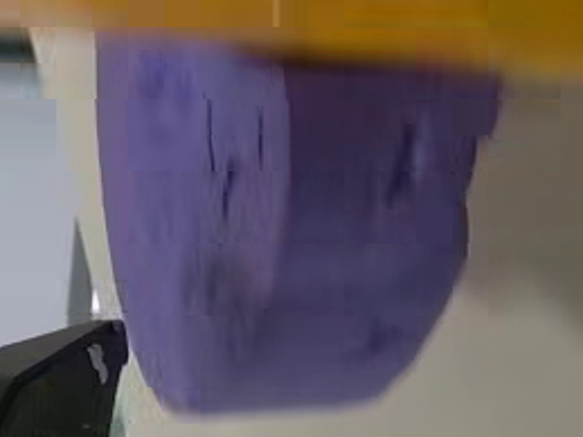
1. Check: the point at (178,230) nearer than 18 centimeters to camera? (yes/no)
Yes.
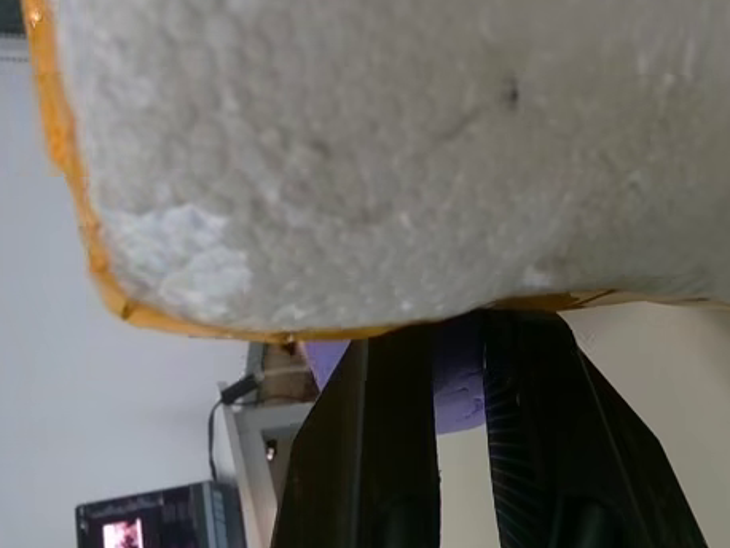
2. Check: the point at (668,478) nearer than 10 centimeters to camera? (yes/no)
Yes.
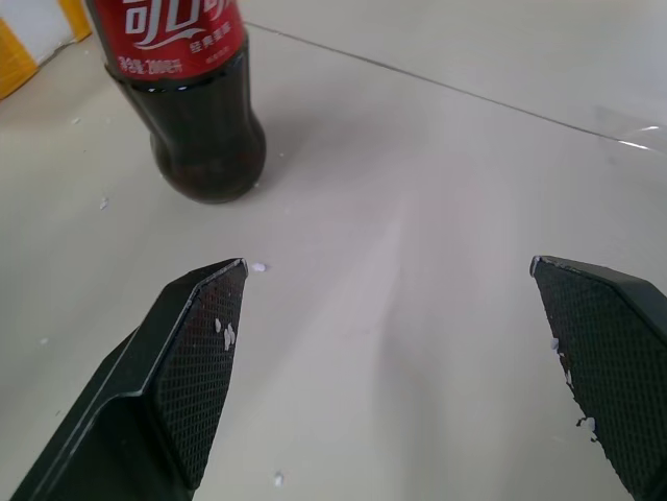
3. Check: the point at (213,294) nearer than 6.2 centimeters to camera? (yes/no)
No.
